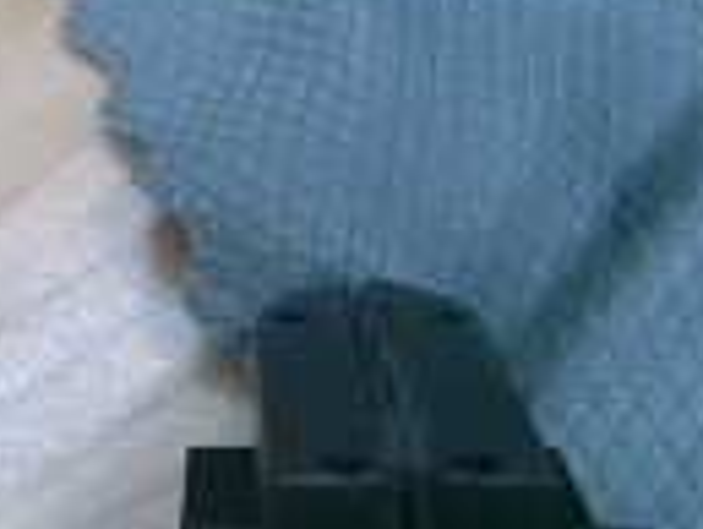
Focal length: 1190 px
What distance is point column 689, row 335 from the camera at (inches)? Just the number.
=> 4.0
Which is at a greater distance from the camera, point column 362, row 455 or point column 673, row 335?
=> point column 673, row 335
Are the camera and point column 422, row 89 separated by more than 2 in?
=> yes
